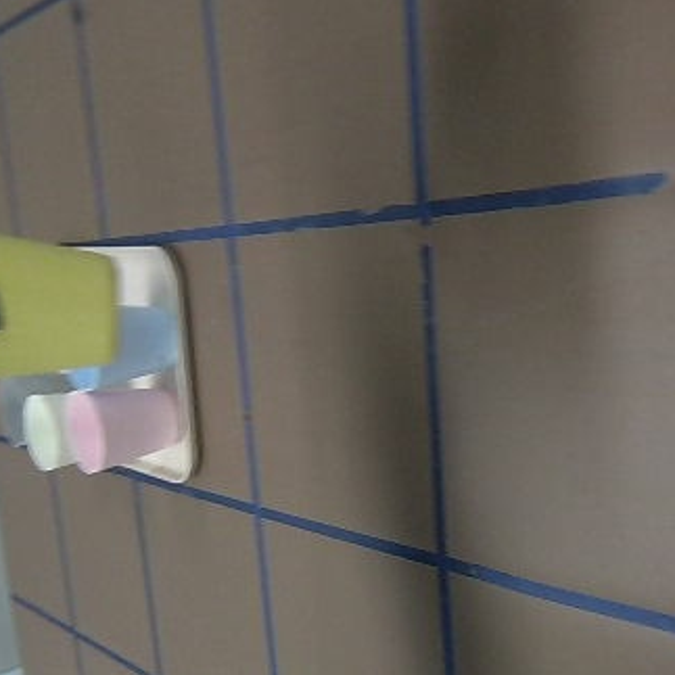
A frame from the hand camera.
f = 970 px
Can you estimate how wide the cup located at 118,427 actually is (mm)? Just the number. 64
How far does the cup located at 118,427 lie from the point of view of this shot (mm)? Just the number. 865
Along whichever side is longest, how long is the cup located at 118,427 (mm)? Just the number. 97
